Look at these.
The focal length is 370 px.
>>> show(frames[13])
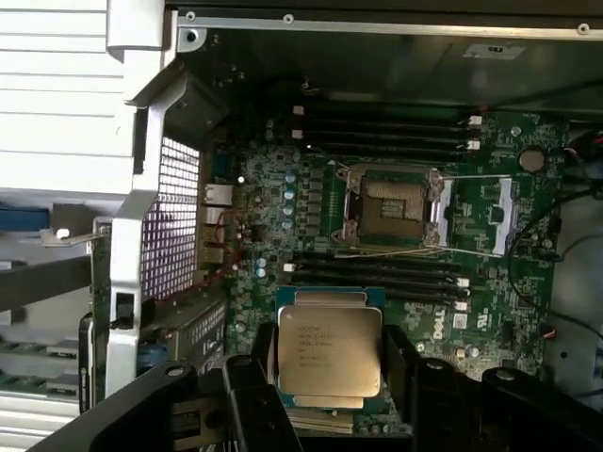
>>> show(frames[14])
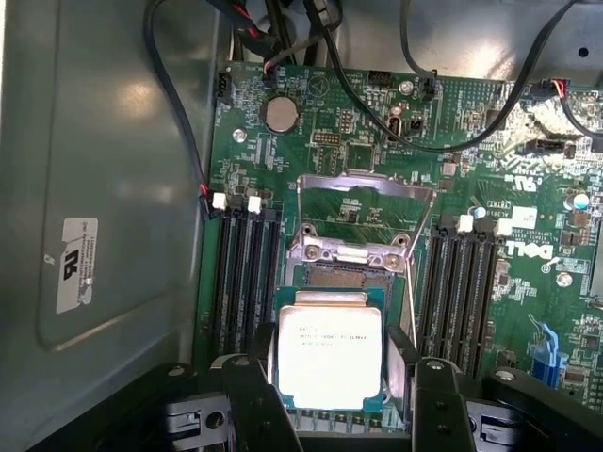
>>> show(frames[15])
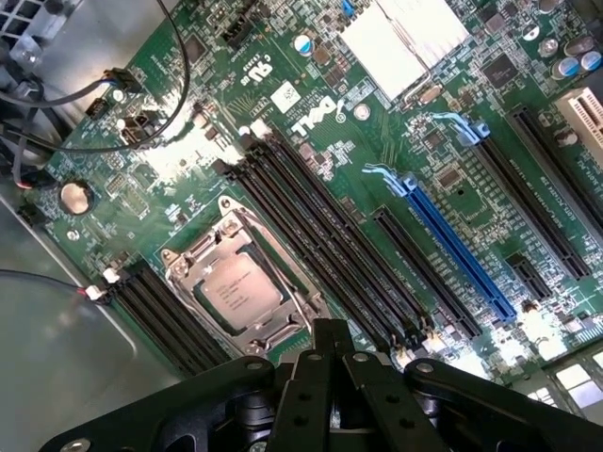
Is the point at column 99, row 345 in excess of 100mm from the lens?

Yes

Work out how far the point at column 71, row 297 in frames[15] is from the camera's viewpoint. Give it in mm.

245mm

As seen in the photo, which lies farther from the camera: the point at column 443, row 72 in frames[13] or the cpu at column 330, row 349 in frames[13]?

The point at column 443, row 72 in frames[13]

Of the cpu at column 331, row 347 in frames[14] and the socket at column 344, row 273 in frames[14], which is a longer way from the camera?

The socket

